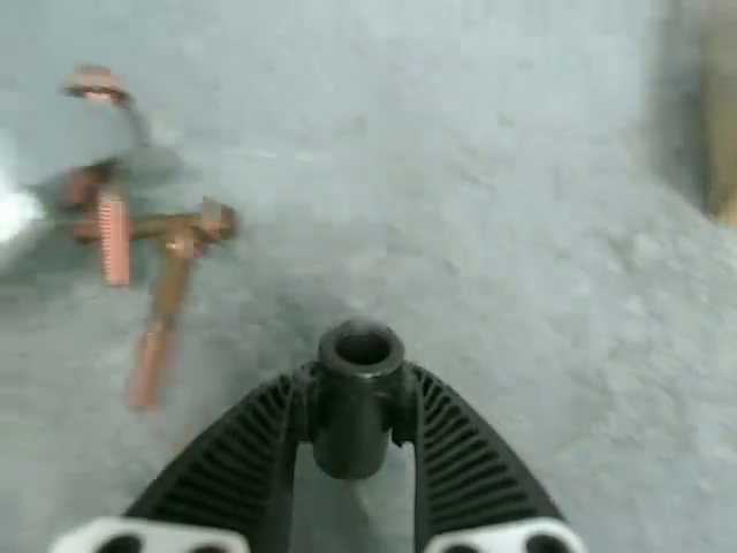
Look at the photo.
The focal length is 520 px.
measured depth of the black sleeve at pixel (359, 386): 11.1 centimetres
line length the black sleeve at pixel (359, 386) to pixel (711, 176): 19.5 centimetres
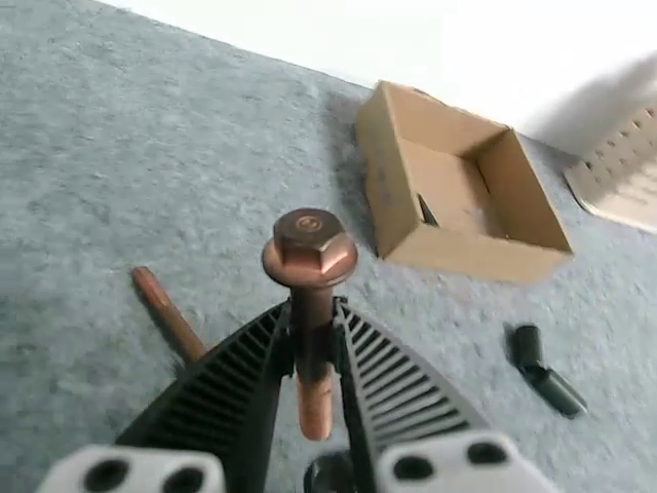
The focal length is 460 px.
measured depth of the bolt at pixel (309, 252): 10.7 centimetres
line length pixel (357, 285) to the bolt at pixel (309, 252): 21.0 centimetres
